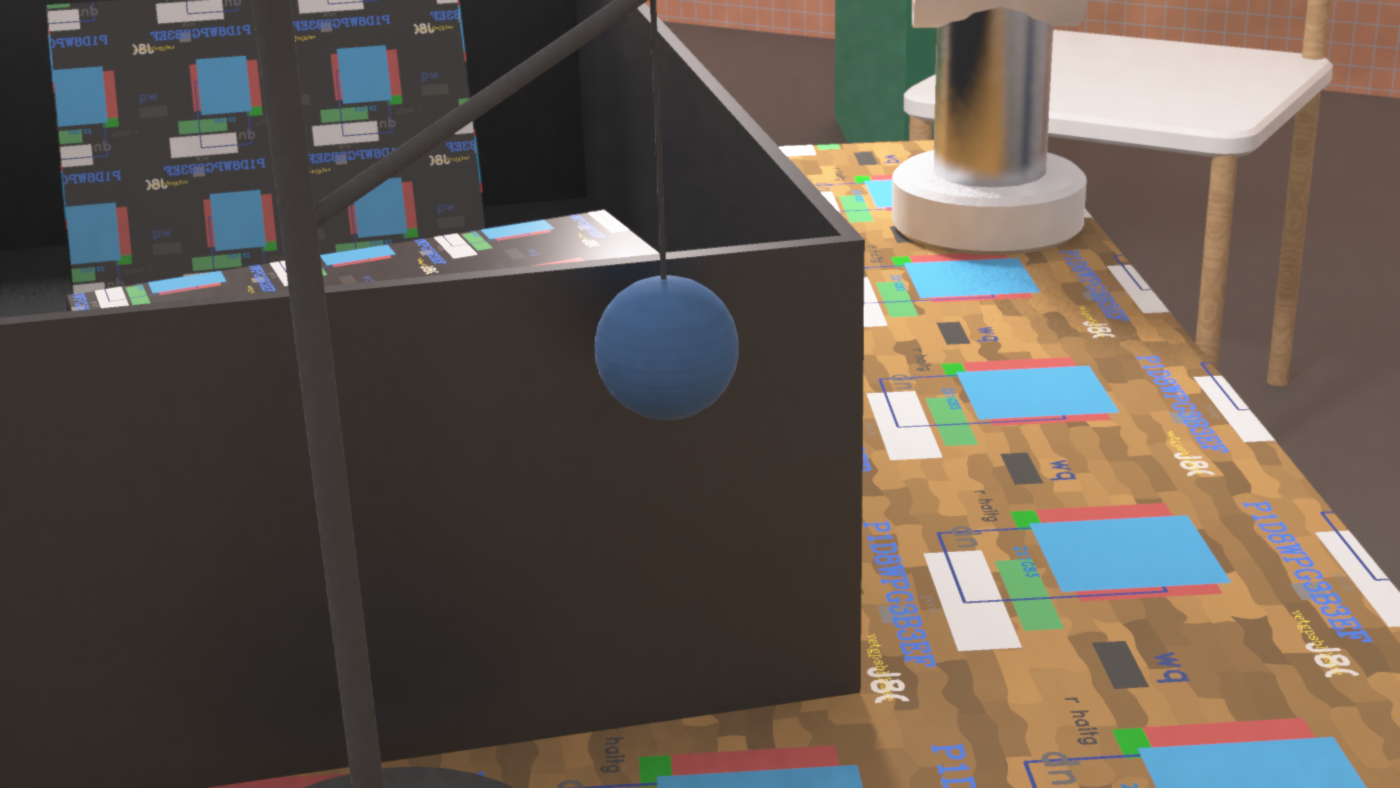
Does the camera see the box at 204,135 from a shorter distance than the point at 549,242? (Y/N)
N

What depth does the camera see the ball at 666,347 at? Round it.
20 in

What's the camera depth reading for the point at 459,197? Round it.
37 in

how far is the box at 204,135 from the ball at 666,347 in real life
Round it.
19 in

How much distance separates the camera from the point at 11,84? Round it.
42 in

